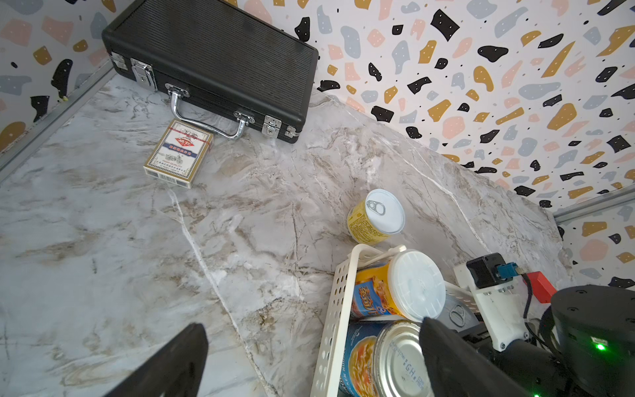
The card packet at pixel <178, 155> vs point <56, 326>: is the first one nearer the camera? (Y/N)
N.
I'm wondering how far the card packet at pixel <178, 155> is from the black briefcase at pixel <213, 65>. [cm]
It's about 14.6 cm.
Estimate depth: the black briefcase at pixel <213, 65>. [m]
Depth: 0.346 m.
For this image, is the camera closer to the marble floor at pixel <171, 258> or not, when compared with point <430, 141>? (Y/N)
Y.
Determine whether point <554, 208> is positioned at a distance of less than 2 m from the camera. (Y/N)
Y.
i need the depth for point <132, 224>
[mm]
That's 279 mm.
